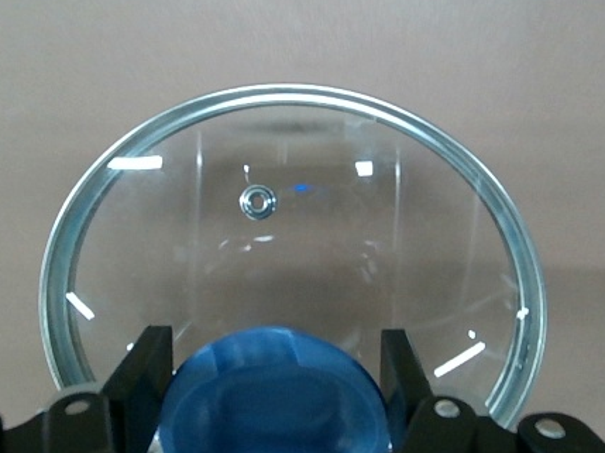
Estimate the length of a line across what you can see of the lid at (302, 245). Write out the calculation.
True span ≈ 16.2 cm
Opposite edges: (56, 224), (539, 267)
Apparent span = √((539 − 56)² + (267 − 224)²) = 485 px
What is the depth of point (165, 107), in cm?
26.3
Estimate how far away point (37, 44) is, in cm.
26.0
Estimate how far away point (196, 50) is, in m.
0.259
